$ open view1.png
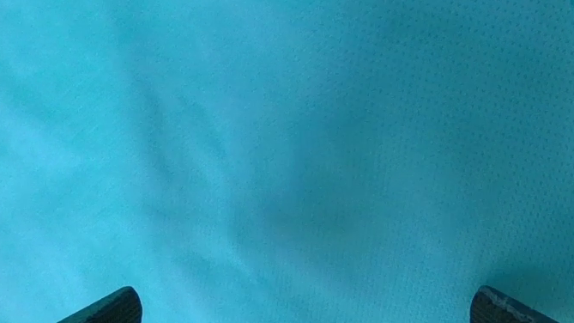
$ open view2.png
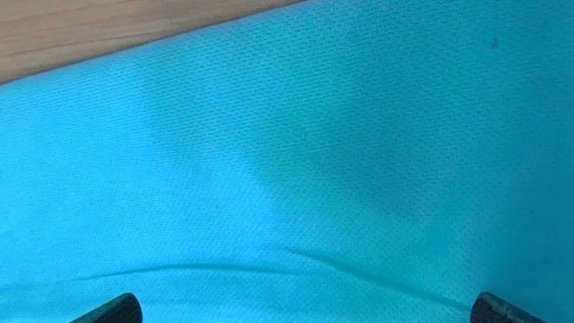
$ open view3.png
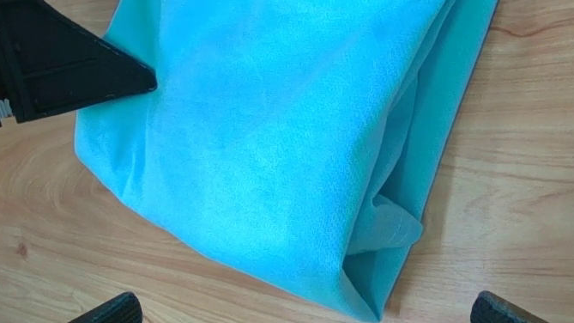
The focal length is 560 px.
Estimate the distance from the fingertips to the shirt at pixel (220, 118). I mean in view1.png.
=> 0.059 m
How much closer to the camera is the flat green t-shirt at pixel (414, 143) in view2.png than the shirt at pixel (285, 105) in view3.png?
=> 0.086 m
